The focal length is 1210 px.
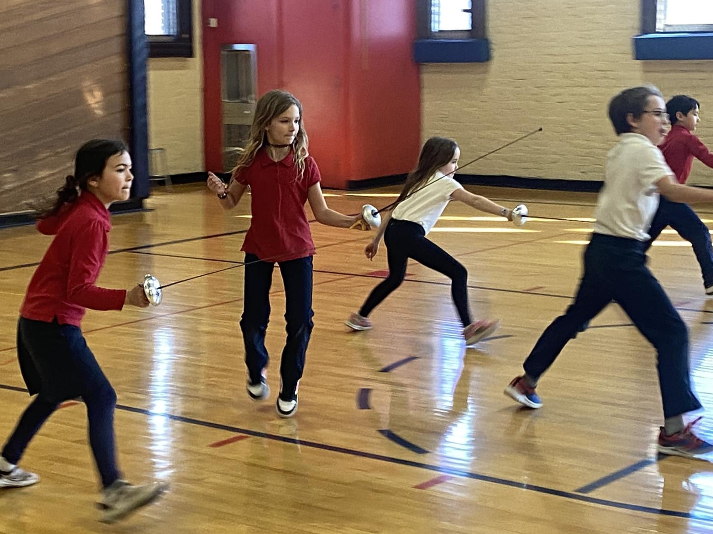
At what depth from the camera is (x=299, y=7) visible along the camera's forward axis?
12091 millimetres

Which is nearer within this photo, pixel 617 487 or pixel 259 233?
pixel 617 487

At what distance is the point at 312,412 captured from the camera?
4.37m

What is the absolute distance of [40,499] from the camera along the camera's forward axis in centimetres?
346

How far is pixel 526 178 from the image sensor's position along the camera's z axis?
40.5 ft

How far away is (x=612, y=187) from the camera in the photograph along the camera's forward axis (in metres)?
4.00

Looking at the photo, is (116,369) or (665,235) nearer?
(116,369)

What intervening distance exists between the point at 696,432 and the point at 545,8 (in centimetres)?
844

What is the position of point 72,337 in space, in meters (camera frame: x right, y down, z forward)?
(-0.78, 0.19, 3.30)

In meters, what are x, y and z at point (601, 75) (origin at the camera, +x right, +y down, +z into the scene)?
(2.38, -1.86, 11.70)

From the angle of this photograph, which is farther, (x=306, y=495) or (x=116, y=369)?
(x=116, y=369)

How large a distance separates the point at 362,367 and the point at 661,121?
1.73 m

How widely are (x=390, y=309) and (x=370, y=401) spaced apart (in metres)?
1.81

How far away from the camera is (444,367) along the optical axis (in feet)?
16.6

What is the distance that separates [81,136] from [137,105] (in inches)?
24.6

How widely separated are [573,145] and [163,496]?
9108 millimetres

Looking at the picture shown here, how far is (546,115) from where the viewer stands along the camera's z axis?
12093 mm

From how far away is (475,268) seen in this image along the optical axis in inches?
297

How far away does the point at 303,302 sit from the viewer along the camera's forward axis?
14.0ft

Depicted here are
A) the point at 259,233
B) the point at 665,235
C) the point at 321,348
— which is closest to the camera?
the point at 259,233

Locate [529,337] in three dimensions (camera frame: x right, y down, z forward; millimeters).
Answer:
(806, 329, 5610)

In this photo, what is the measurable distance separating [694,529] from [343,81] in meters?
9.17

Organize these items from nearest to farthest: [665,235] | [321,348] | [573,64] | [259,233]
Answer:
1. [259,233]
2. [321,348]
3. [665,235]
4. [573,64]
